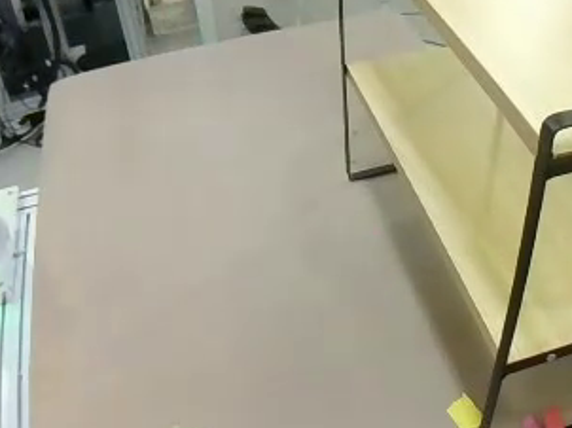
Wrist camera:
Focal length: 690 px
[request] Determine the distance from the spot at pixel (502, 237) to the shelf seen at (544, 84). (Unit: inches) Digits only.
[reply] 7.3
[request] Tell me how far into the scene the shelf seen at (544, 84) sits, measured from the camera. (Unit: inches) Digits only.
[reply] 14.1
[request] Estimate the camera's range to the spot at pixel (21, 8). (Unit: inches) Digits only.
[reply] 107.5
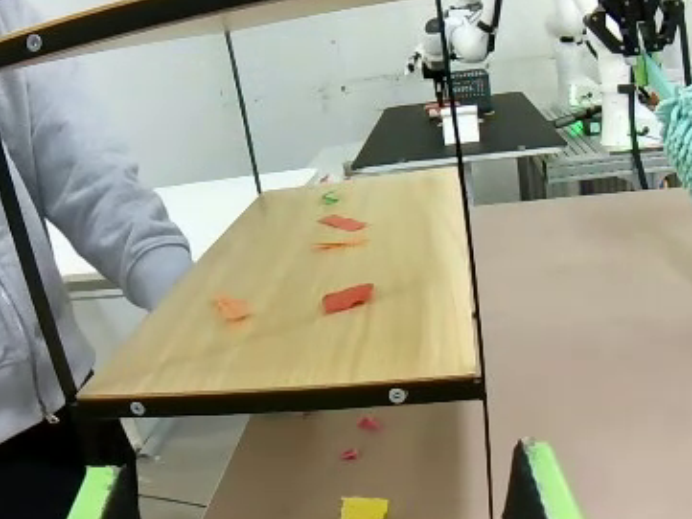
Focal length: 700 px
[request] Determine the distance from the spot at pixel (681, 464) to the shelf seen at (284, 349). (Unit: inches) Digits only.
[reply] 11.9
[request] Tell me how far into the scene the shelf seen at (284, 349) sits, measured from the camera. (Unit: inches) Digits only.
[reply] 13.6
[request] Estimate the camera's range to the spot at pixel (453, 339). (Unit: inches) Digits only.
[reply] 12.9
